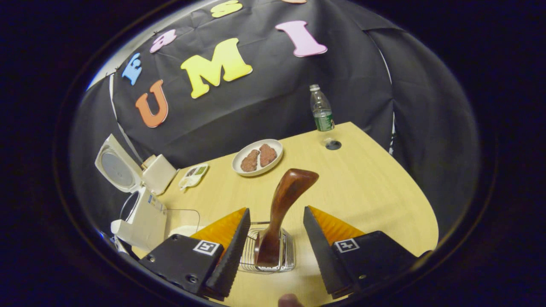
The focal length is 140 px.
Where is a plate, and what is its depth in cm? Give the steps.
Position in the image: (274, 143)
Opposite edges: (234, 170), (282, 146)
Size in pixels = sqrt((282 - 234)^2 + (170 - 146)^2) = 54 px
Actual size ≈ 20.0 cm
Distance = focal length * actual size / size in pixels = 140 * 20.0 / 54 = 51.9 cm
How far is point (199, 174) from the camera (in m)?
0.553
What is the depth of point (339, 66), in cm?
46.2
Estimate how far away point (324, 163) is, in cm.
36.1
